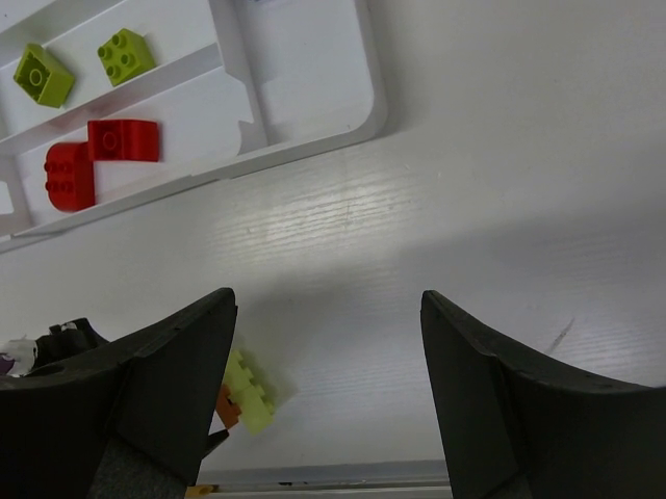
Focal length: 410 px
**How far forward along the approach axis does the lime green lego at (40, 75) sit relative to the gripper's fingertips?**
The forward distance from the fingertips along the gripper's axis to the lime green lego at (40, 75) is 244 mm.

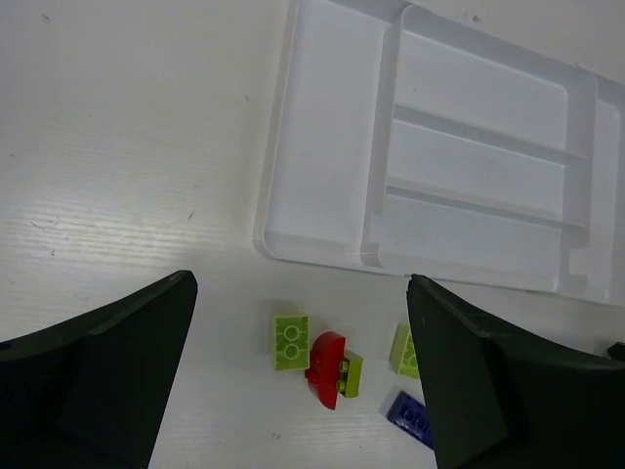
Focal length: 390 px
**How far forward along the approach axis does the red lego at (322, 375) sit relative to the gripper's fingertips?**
The forward distance from the fingertips along the gripper's axis to the red lego at (322, 375) is 36 mm.

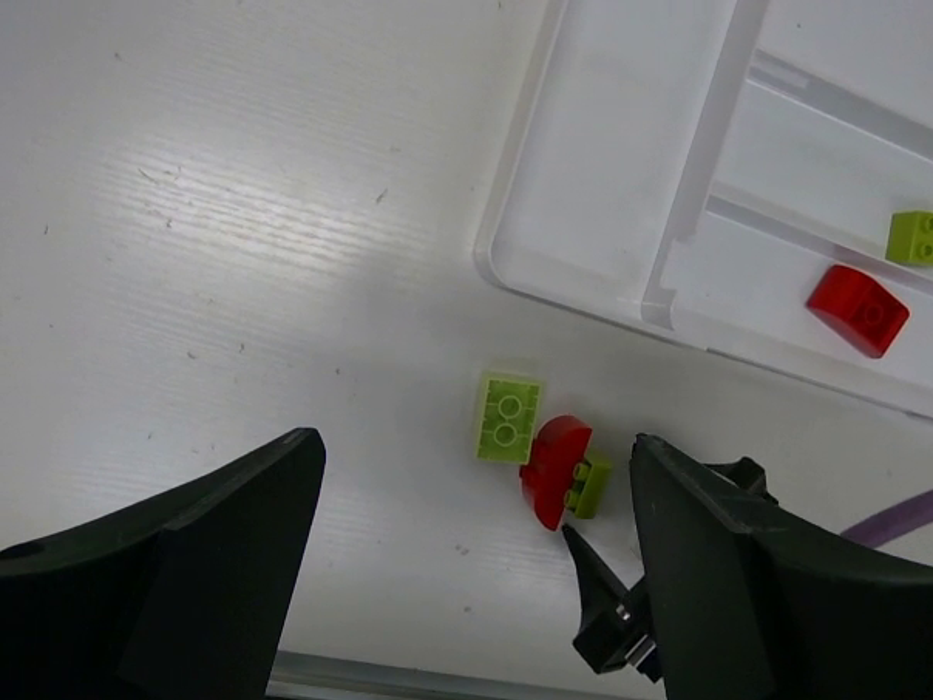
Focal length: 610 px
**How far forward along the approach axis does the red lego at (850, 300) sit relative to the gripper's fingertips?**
The forward distance from the fingertips along the gripper's axis to the red lego at (850, 300) is 189 mm.

